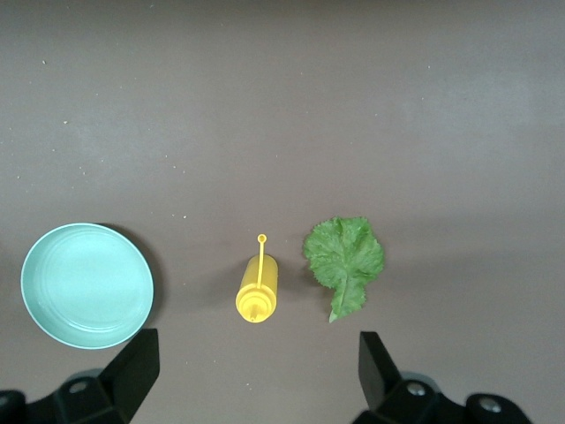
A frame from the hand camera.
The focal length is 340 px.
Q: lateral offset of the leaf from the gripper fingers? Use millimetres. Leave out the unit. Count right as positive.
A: 106
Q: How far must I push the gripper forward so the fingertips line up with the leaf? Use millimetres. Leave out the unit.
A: 359
